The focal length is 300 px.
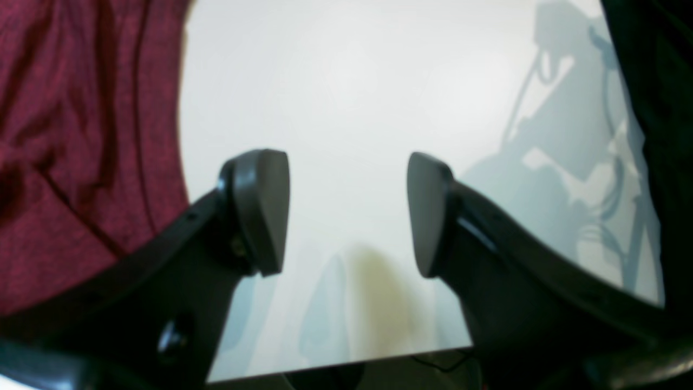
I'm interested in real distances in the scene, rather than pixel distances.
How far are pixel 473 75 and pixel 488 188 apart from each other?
78mm

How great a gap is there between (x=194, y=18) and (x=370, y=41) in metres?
0.099

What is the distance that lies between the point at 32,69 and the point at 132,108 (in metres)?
0.046

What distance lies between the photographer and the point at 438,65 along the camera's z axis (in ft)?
0.640

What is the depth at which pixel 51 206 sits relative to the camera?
13.4cm

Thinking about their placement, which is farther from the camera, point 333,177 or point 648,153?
point 648,153

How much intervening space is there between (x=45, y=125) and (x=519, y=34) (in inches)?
11.53

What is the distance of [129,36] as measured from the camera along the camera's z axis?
149 mm

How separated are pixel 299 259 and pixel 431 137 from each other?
11.0cm

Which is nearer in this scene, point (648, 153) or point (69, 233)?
point (69, 233)

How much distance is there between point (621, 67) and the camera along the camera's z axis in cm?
24.4

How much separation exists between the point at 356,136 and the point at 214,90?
80mm

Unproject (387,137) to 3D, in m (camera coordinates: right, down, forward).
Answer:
(0.024, -0.035, 0.180)

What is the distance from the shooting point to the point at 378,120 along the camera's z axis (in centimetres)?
17.9

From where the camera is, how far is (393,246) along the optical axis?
173mm

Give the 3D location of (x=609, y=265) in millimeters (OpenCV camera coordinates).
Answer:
(194, 52, 216)

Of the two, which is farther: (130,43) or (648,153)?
(648,153)

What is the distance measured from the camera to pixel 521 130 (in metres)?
0.208

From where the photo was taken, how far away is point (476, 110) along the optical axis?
0.654 ft

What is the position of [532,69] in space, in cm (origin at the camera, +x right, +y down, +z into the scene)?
(13.6, -9.3, 21.7)

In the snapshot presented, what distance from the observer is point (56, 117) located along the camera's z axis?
13.8 cm
